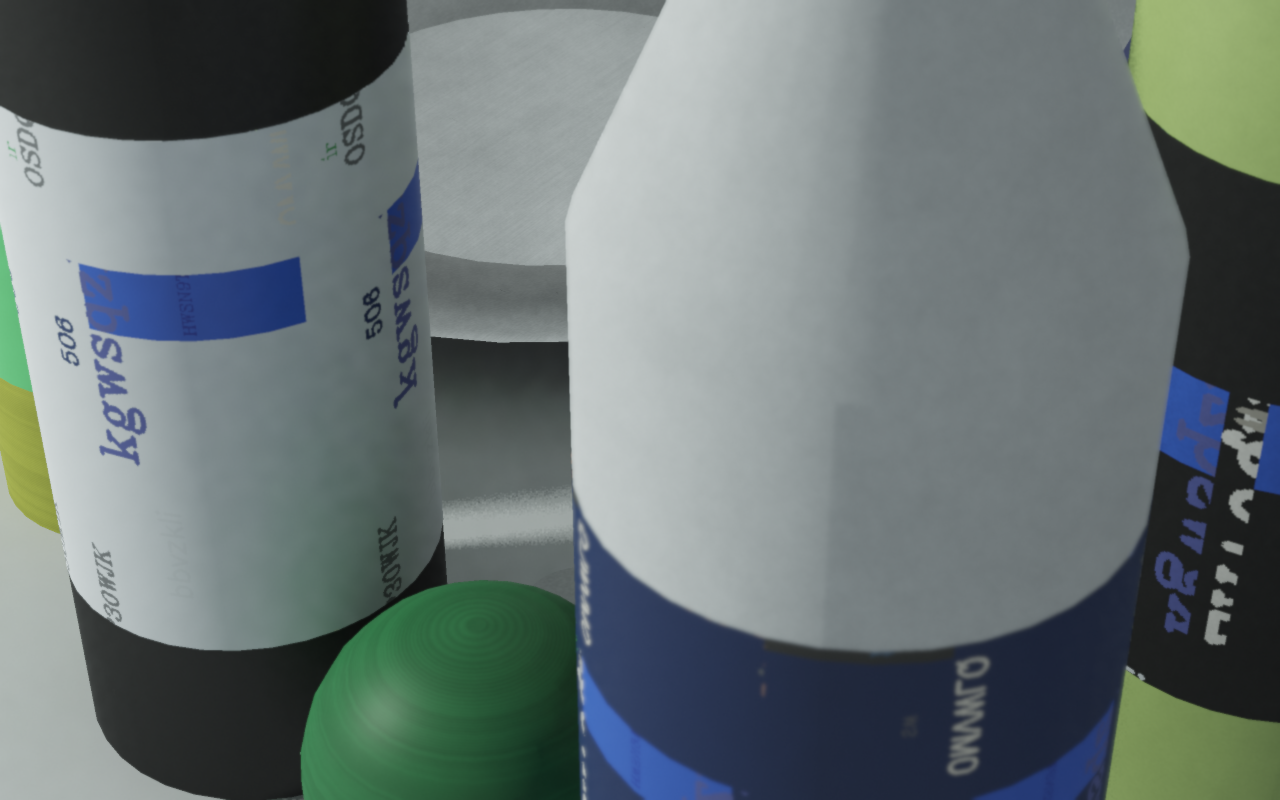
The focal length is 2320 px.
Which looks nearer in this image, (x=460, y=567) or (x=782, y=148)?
(x=782, y=148)

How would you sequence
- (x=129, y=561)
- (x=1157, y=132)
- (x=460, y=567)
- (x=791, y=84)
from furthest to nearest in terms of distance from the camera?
(x=460, y=567)
(x=129, y=561)
(x=1157, y=132)
(x=791, y=84)

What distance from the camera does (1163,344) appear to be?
0.272 m

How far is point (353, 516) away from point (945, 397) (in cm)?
20.0

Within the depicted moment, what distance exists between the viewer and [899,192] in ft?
0.819

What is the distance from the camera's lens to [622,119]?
27.4cm

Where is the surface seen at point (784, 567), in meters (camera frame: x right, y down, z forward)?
(0.017, 0.020, 0.271)

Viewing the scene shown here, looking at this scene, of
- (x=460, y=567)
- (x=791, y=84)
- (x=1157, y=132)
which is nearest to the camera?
(x=791, y=84)

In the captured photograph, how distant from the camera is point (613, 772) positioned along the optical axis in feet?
1.027

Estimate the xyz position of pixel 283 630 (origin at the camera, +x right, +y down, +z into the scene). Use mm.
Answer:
(-68, 44, 440)

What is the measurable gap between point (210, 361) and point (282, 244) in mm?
26

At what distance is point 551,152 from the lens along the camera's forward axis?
66.8cm

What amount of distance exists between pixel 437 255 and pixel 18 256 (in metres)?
0.222

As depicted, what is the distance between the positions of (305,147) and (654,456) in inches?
5.35

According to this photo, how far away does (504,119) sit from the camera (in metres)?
0.684

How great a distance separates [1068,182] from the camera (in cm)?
25.5

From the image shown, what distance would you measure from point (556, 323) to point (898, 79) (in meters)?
0.332

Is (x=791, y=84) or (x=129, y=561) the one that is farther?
(x=129, y=561)

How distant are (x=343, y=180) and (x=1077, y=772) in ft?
0.543

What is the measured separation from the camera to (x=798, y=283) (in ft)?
0.832

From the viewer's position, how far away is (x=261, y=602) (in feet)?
1.427

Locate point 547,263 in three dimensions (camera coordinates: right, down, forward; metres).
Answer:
(-0.025, -0.036, 0.620)
